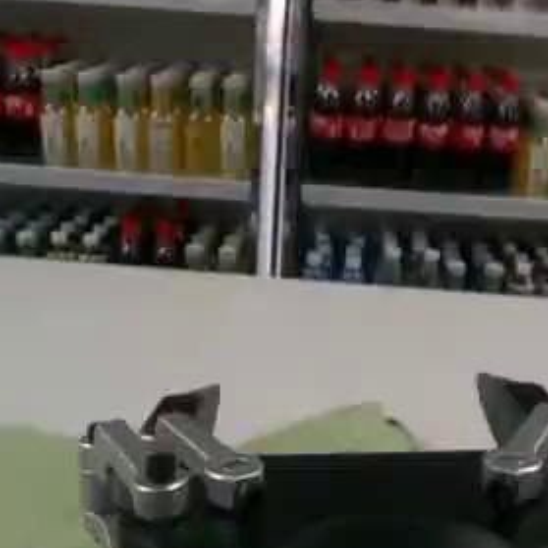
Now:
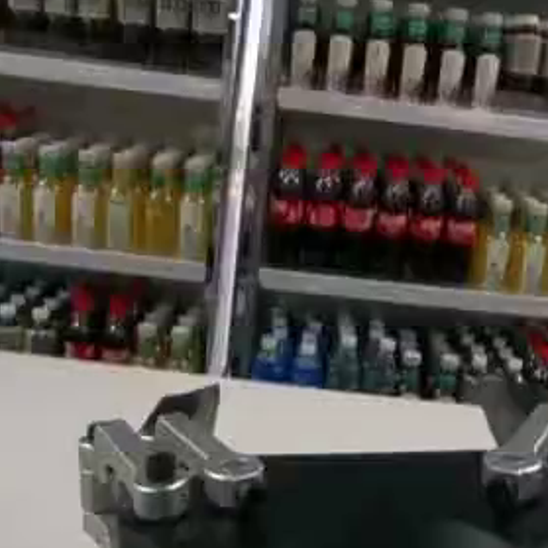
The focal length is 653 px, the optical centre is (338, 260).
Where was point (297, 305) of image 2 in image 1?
[340, 220]
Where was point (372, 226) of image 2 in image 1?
[413, 138]
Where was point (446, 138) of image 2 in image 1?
[485, 43]
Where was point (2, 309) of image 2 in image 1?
[54, 236]
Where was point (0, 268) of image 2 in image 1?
[48, 196]
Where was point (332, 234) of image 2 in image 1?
[374, 147]
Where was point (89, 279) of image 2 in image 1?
[135, 204]
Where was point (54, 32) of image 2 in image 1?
out of view
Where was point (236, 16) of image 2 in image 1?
out of view
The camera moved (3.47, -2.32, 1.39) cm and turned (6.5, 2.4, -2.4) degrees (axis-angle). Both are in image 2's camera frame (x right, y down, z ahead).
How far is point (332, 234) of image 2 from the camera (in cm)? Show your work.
Same point in image 1: (374, 147)
Lens distortion: small
With the camera's turn undone = (374, 147) rotated by (-6.5, -2.4, 2.4) degrees = (349, 223)
Disparity in x = 349 - 332 = 17 px
Pixels from centre = 349 - 338 = 11 px
Depth = (focal length × move right - pixels from centre × move ahead) / disparity = (653 × 3.47 - 11 × 1.39) / 17 = (2265.91 - 15.29) / 17 = 2250.62 / 17 = 132.4 cm
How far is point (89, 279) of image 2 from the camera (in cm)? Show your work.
Same point in image 1: (135, 204)
Lens distortion: small
With the camera's turn undone = (135, 204) rotated by (-6.5, -2.4, 2.4) degrees = (106, 269)
Disparity in x = 106 - 89 = 17 px
Pixels from centre = 106 - 338 = -232 px
Depth = (focal length × move right - pixels from centre × move ahead) / disparity = (653 × 3.47 - (-232) × 1.39) / 17 = (2265.91 - (-322.48)) / 17 = 2588.39 / 17 = 152.3 cm
